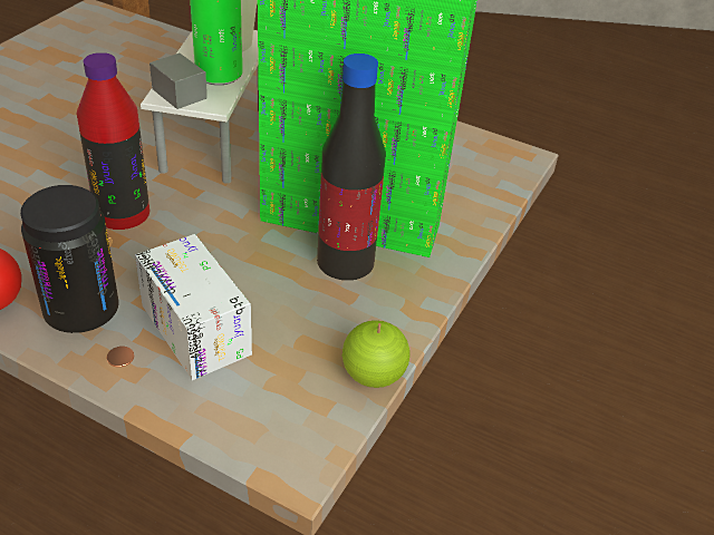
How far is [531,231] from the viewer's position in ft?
7.187

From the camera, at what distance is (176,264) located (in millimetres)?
774

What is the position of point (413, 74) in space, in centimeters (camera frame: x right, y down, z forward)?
(5.1, -17.4, 77.2)

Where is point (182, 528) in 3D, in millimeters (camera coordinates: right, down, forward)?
(-308, 461, 1505)

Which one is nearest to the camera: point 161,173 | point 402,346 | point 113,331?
point 402,346

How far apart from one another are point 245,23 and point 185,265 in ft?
1.144

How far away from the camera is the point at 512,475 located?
5.370 feet

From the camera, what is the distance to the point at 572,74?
2.812 metres

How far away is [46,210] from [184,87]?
23.5cm

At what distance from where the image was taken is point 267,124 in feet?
2.782

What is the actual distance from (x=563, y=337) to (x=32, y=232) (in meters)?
1.421

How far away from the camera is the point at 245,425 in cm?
73.0

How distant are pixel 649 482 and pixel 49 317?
1260 millimetres

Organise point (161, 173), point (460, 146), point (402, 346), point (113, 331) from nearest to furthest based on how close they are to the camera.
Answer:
point (402, 346), point (113, 331), point (161, 173), point (460, 146)

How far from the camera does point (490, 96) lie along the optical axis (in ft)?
8.773

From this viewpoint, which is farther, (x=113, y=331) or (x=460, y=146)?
(x=460, y=146)

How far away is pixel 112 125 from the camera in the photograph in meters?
0.824

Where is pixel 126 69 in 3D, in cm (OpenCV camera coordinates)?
(-31.2, -26.8, 115.5)

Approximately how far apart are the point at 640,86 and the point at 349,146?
7.408ft

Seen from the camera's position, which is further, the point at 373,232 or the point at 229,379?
the point at 373,232

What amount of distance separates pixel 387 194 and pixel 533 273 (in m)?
1.270

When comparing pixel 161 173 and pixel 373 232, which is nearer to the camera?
pixel 373 232

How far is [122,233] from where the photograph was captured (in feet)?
2.967
